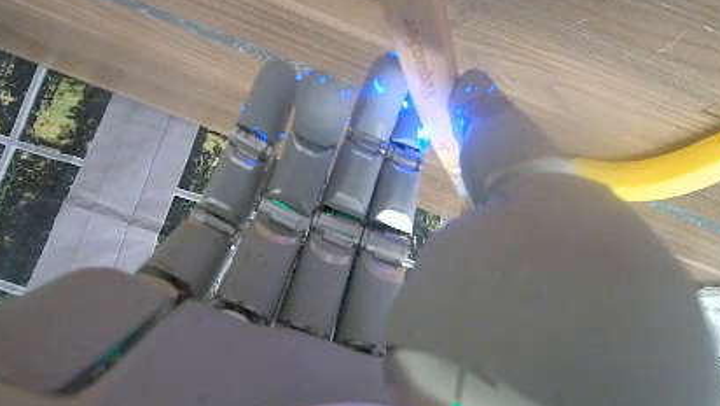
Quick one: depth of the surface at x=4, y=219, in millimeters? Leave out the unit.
599
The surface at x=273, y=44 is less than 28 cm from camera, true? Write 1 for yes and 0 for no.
0
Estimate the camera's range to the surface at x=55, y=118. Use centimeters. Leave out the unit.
64.8
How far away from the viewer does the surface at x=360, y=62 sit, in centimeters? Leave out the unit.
38.3
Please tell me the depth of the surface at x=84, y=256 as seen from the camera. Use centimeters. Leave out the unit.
59.1
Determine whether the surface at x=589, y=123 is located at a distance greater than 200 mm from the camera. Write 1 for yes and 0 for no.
1
